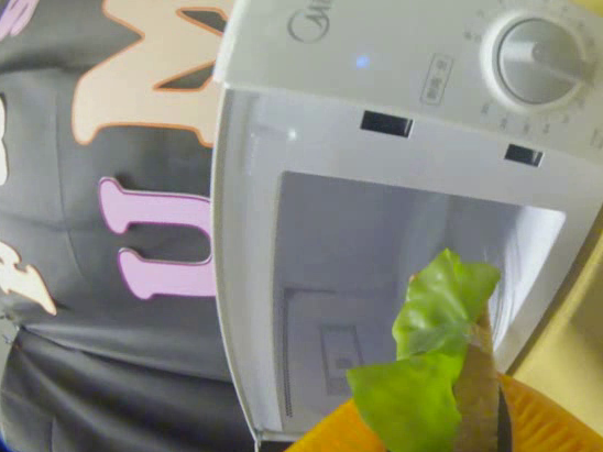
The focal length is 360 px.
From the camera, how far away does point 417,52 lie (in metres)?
0.104

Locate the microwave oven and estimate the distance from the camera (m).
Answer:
(401, 99), 0.115 m

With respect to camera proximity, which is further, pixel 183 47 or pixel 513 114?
pixel 183 47

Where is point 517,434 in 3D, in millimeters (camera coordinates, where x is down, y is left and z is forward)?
(72, -55, 71)

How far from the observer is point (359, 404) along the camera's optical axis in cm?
9.2

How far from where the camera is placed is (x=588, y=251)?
189mm

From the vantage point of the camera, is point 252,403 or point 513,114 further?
point 252,403

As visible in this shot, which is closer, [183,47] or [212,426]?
[183,47]

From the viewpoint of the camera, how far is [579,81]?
0.327 ft

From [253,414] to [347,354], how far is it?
0.509 ft

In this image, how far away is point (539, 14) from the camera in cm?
8.9

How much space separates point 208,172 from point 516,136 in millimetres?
509

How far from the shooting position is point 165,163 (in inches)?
21.78

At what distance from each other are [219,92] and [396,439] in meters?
0.533

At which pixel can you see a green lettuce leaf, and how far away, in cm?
[417, 385], 9.3 cm

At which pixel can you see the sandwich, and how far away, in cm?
(477, 396), 9.3 cm

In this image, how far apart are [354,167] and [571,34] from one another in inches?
4.76

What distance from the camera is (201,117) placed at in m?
0.514

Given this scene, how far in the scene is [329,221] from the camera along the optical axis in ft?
1.373

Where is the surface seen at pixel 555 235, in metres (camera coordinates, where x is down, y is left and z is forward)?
(0.007, -0.157, 0.177)
